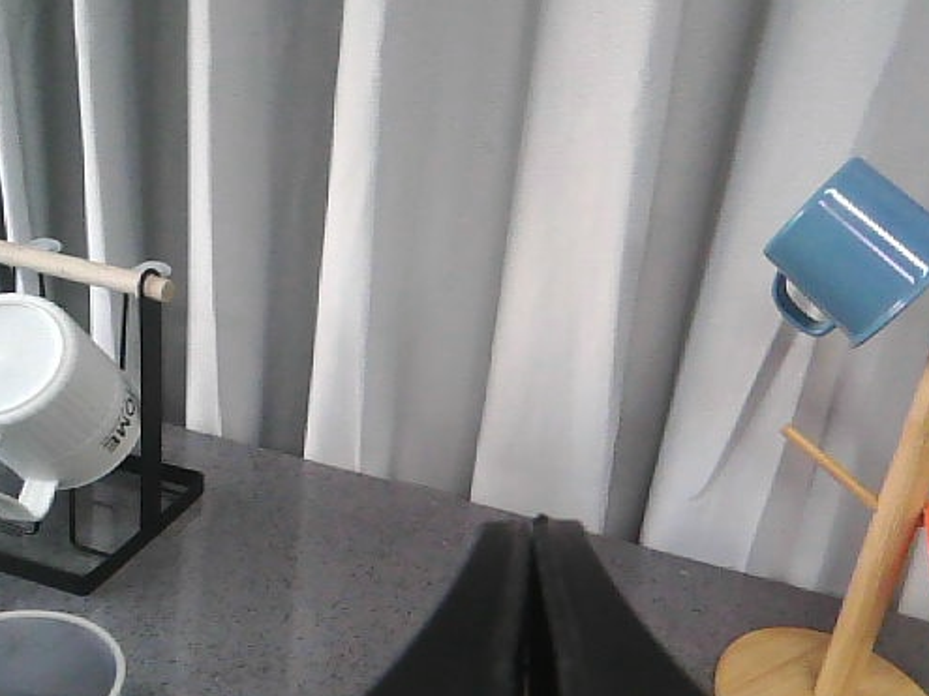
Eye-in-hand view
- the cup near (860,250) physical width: 66 mm
